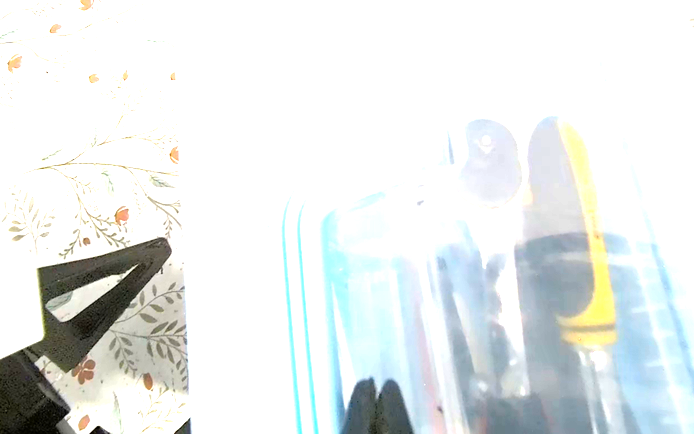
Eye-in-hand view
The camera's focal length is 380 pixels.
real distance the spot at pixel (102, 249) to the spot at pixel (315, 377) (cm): 23.4
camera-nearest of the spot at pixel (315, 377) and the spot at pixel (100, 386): spot at pixel (315, 377)
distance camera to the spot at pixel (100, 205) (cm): 27.7
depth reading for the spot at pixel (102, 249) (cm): 27.2
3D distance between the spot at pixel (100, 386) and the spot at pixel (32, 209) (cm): 13.2
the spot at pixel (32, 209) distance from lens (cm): 29.2
